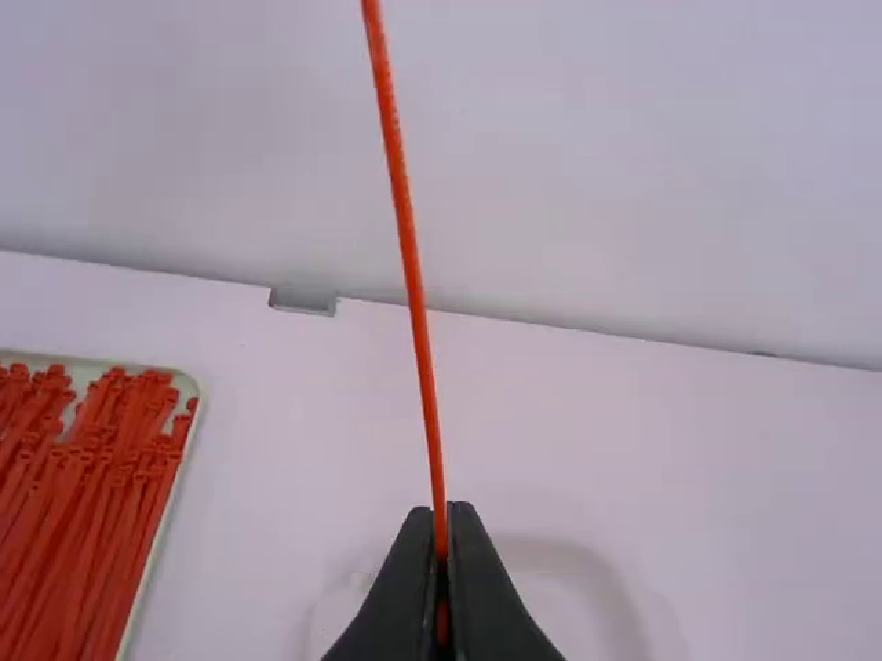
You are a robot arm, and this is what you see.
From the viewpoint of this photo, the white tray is 42 cm away.
